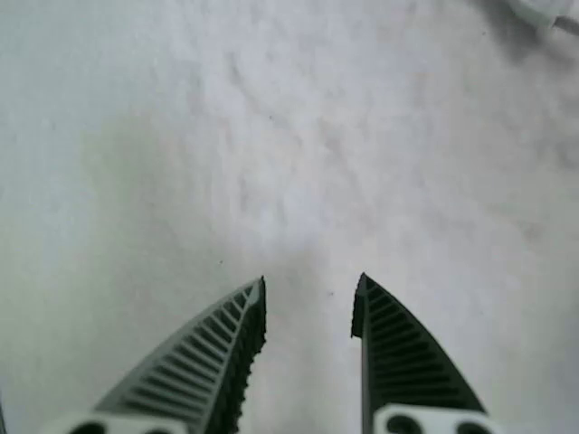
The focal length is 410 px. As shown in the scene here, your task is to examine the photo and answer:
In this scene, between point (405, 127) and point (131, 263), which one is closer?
point (405, 127)

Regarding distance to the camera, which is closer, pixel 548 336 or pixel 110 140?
pixel 548 336

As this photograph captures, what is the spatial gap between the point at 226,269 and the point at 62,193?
9.5 cm

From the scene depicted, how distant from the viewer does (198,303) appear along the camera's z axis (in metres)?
0.173

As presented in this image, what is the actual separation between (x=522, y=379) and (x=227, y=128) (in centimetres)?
14.5

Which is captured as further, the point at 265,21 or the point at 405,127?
the point at 265,21

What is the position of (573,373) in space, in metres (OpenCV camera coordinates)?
(0.092, 0.051, 0.132)

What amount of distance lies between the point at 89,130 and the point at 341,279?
0.140 m

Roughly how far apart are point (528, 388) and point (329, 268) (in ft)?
0.253

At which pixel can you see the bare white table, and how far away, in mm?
(272,136), 169 mm

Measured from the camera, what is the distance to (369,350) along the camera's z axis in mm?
96

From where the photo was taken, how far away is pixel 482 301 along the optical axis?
0.142 meters

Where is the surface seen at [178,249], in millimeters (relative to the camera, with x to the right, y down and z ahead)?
(-49, 14, 178)

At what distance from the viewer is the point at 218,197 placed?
17.4 centimetres

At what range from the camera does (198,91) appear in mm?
182

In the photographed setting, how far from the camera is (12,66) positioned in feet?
0.710

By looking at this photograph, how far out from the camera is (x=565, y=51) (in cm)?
14.0

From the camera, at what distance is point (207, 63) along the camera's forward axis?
0.595ft
